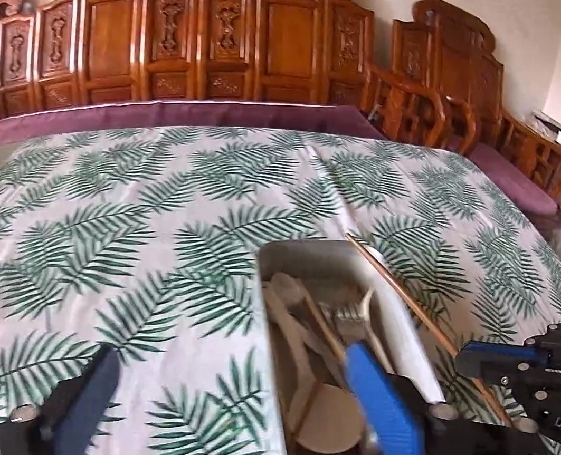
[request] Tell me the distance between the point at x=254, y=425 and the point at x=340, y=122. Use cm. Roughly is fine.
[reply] Around 107 centimeters.
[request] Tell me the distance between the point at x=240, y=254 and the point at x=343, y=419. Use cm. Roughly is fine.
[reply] Around 21 centimeters.
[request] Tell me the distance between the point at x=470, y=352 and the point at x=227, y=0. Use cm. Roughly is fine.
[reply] Around 133 centimeters.
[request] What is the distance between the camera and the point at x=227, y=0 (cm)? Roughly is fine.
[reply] Around 103 centimeters.
